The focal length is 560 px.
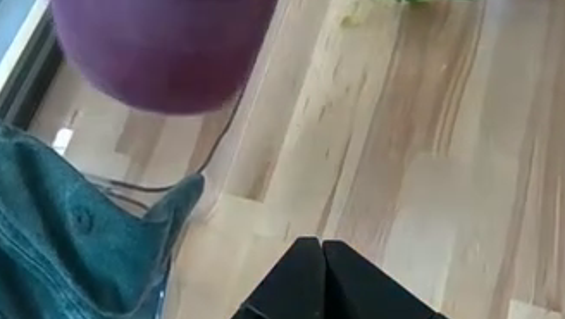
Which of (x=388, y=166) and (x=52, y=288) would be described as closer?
(x=52, y=288)

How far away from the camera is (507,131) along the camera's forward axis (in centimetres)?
42.9

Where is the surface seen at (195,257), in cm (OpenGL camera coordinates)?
(-6.0, -6.8, -38.5)

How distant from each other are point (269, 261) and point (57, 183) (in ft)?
0.651

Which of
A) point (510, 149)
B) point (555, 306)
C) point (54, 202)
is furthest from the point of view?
point (510, 149)

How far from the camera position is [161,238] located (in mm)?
225

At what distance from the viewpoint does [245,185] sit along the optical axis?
40.7 centimetres

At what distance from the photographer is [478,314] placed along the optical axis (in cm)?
37.5

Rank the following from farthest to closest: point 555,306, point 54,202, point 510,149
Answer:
point 510,149 → point 555,306 → point 54,202

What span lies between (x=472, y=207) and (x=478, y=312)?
0.246 feet

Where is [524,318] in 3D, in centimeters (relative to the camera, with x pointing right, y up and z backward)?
(16.4, -10.8, -37.4)

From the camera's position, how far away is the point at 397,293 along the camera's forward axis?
81mm

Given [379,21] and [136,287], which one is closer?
[136,287]

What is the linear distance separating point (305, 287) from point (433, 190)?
0.344 meters

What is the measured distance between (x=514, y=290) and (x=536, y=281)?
18 millimetres

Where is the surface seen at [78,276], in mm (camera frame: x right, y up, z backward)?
(-81, -47, -220)

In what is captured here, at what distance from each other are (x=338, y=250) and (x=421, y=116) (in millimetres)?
349

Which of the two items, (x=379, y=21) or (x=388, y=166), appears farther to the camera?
(x=379, y=21)

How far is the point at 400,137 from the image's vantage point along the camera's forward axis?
42.5 centimetres

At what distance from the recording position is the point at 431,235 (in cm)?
39.6

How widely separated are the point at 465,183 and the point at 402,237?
0.213 feet

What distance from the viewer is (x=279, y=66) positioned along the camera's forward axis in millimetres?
447

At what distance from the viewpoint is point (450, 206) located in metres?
0.404
